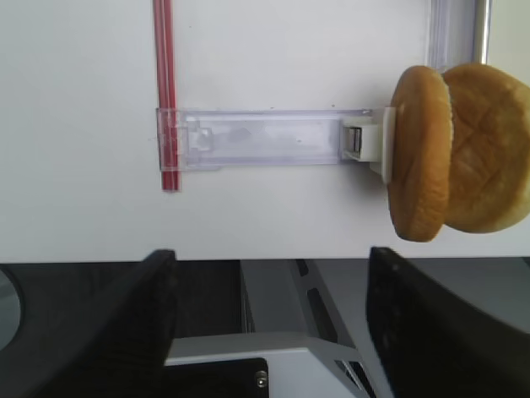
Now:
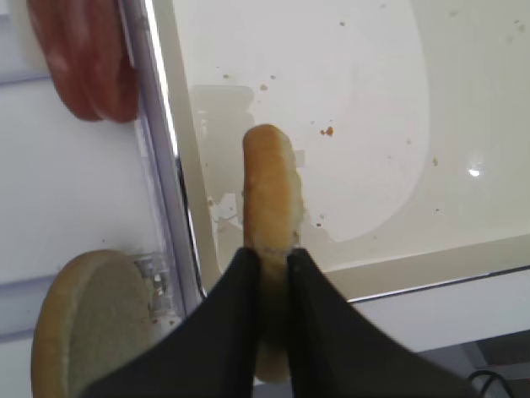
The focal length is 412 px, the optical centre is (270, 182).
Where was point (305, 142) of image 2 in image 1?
out of view
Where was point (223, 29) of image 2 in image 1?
out of view
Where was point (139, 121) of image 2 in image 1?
out of view
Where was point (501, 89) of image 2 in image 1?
out of view
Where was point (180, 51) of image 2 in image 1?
out of view
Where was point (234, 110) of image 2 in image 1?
out of view
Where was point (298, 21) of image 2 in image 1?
out of view
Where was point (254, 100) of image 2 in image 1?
out of view
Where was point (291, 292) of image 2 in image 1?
on the gripper
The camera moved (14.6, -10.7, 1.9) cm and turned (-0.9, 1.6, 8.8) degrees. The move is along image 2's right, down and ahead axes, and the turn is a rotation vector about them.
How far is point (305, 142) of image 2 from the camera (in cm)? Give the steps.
Same point in image 1: out of view, so can't triangulate
Depth by eye ≈ 24.2 cm
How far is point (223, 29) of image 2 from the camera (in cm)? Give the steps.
Same point in image 1: out of view, so can't triangulate
Depth by eye ≈ 22.5 cm
